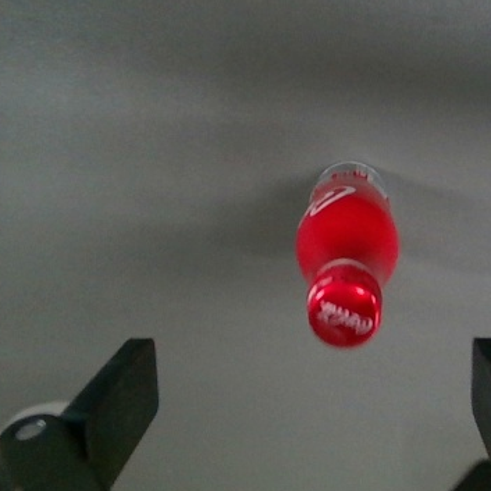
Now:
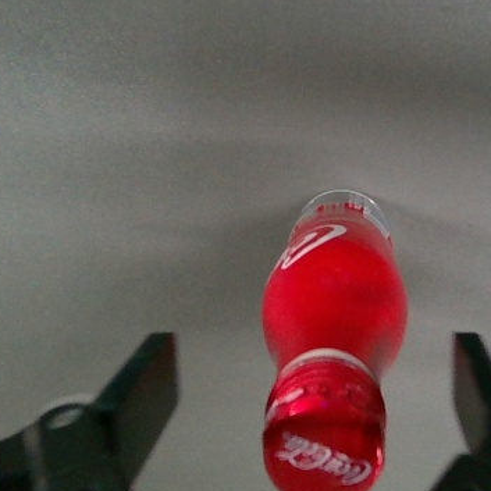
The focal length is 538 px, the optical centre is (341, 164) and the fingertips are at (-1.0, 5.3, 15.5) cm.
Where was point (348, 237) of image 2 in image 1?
[357, 194]
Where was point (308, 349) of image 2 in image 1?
[331, 260]
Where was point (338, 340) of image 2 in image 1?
[351, 253]
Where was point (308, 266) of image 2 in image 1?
[328, 214]
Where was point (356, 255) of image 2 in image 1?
[364, 206]
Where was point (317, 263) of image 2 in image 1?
[336, 211]
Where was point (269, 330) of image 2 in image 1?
[301, 256]
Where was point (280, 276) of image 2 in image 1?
[309, 220]
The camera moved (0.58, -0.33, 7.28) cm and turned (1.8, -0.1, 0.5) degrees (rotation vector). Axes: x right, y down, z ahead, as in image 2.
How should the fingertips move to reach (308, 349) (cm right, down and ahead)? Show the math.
In image 1: (331, 260)
Lens distortion: small
With the camera's turn undone = (331, 260) rotated by (-1.8, 0.1, -0.5) degrees = (333, 278)
Parallax in y = 278 - 349 = -71 px
Pixels from centre = 278 - 164 = 114 px
Depth = (focal length * move down - pixels from centre * move ahead) / parallax = (538 * (-0.33) - 114 * 7.28) / (-71) = (-177.54 - 829.92) / (-71) = -1007.46 / (-71) = 14.2 cm
Right of the camera = (x - centre x) * depth / focal length = (308 - 341) * 14.2 / 538 = -0.9 cm
Down from the camera = (y - centre y) * depth / focal length = (349 - 164) * 14.2 / 538 = 4.9 cm
From the fingertips = (right, down, depth) - fingertips = (-0.9, 4.9, 14.2) - (-1.0, 5.3, 15.5) = (0.1, -0.4, -1.3) cm
If I closed now, would that point be between the fingertips? yes
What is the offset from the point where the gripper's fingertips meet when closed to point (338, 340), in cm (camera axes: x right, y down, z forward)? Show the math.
In image 1: (351, 253)
Lens distortion: small
With the camera's turn undone = (351, 253) rotated by (-1.8, 0.1, -0.5) degrees = (353, 270)
Parallax in y = 270 - 340 = -70 px
Pixels from centre = 270 - 164 = 106 px
Depth = (focal length * move down - pixels from centre * move ahead) / parallax = (538 * (-0.33) - 106 * 7.28) / (-70) = (-177.54 - 771.68) / (-70) = -949.22 / (-70) = 13.6 cm
Right of the camera = (x - centre x) * depth / focal length = (338 - 341) * 13.6 / 538 = -0.1 cm
Down from the camera = (y - centre y) * depth / focal length = (340 - 164) * 13.6 / 538 = 4.4 cm
From the fingertips = (right, down, depth) - fingertips = (-0.1, 4.4, 13.6) - (-1.0, 5.3, 15.5) = (0.9, -0.9, -1.9) cm
If I closed now, would that point be between the fingertips? maybe
